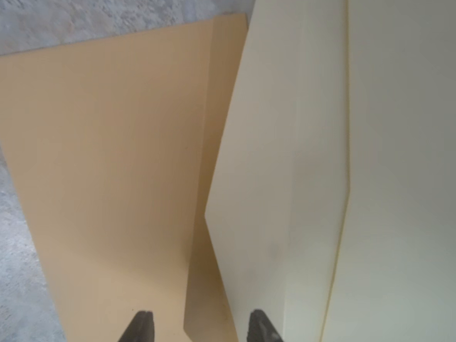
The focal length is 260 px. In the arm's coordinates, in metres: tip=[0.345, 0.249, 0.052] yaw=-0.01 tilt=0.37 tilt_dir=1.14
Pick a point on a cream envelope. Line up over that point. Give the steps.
Cream envelope: pixel (400, 128)
Where the gripper would land: (188, 272)
Offset right in the picture ≈ 0.107 m
Offset up in the picture ≈ 0.067 m
Picture right, in the arm's axes = (cos(yaw), sin(yaw)) = (cos(-0.01), sin(-0.01)) = (1.000, -0.010)
Picture up, in the arm's axes = (-sin(yaw), cos(yaw)) = (0.010, 1.000)
Move = offset right × picture right + offset up × picture up = 0.107 × (1.000, -0.010) + 0.067 × (0.010, 1.000) = (0.108, 0.066) m
Target = tip + move = (0.345, 0.249) + (0.108, 0.066) = (0.453, 0.315) m
Distance to move = √(0.108² + 0.066²) = 0.127 m
Lined up already (within 0.02 m)? 0.127 ≥ 0.02, so no
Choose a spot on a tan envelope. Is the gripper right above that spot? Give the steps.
Tan envelope: pixel (96, 153)
Where the gripper would land: (188, 272)
Offset right in the picture ≈ -0.041 m
Offset up in the picture ≈ 0.056 m
Picture right, in the arm's axes = (cos(yaw), sin(yaw)) = (cos(-0.01), sin(-0.01)) = (1.000, -0.010)
Picture up, in the arm's axes = (-sin(yaw), cos(yaw)) = (0.010, 1.000)
Move = offset right × picture right + offset up × picture up = -0.041 × (1.000, -0.010) + 0.056 × (0.010, 1.000) = (-0.040, 0.056) m
Target = tip + move = (0.345, 0.249) + (-0.040, 0.056) = (0.305, 0.305) m
Distance to move = √((-0.040)² + 0.056²) = 0.069 m
Lined up (within 0.02 m)? 0.069 ≥ 0.02, so no
